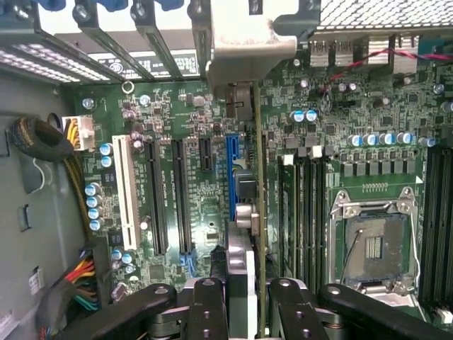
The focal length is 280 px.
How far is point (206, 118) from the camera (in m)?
0.210
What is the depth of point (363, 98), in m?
0.215
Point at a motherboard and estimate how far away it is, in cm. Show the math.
Location: (350, 141)
Edges: (83, 163), (447, 196)
Apparent size = sqrt((447 - 83)**2 + (196 - 163)**2) = 365 px
Actual size ~ 29.2 cm
Depth = focal length * actual size / apparent size = 280 * 29.2 / 365 = 22.4 cm
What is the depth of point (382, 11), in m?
0.146
